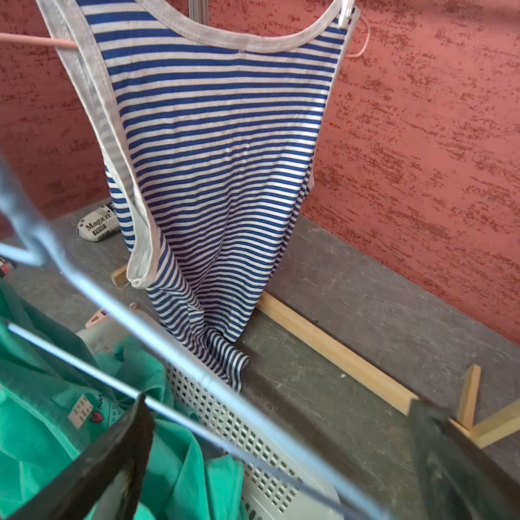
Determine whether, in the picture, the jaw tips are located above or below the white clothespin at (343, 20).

below

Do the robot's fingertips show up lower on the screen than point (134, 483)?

no

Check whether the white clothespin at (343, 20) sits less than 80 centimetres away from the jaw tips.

yes

